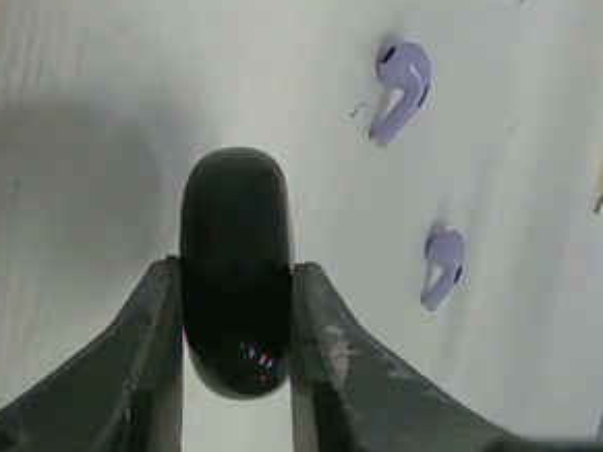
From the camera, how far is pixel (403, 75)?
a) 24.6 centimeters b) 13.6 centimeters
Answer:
a
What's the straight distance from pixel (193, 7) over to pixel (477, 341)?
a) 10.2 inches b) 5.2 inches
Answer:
a
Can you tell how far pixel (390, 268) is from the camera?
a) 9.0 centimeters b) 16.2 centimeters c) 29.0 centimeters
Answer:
c
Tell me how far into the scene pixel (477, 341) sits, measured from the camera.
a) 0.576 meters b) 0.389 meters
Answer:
b
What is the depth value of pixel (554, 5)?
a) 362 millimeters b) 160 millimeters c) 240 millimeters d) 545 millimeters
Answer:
a
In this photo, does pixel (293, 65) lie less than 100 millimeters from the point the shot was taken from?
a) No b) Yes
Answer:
a
